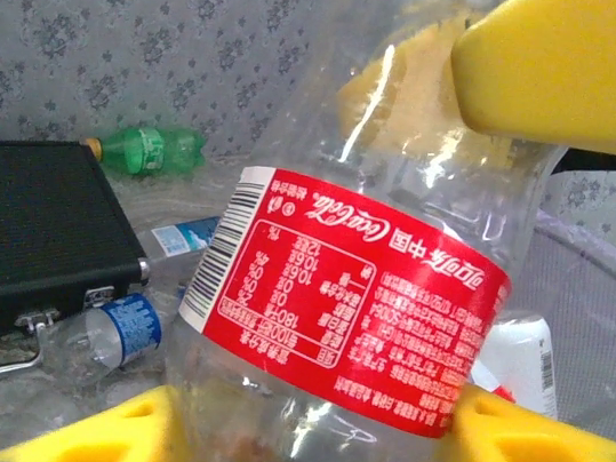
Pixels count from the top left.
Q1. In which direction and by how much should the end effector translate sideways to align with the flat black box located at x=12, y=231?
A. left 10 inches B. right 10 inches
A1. A.

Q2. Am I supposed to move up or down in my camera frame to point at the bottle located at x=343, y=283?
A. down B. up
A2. B.

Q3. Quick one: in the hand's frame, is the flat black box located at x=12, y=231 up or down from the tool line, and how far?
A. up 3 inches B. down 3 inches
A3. B.

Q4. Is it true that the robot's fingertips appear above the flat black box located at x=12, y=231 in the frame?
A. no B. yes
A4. A.

